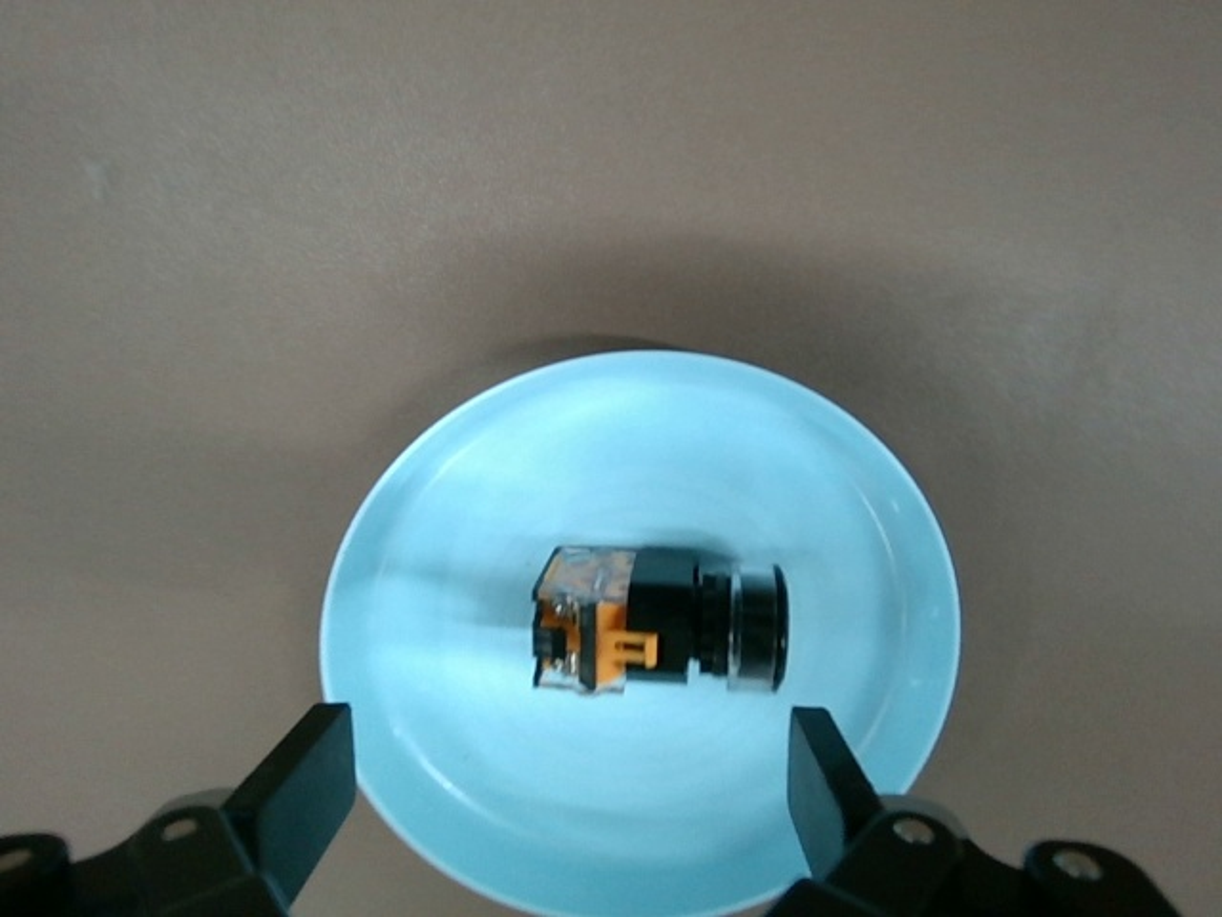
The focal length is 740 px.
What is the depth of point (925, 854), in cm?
10.0
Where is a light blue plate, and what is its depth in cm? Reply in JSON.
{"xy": [634, 803], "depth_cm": 24.7}
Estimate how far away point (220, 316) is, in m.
0.206
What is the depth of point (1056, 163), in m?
0.204
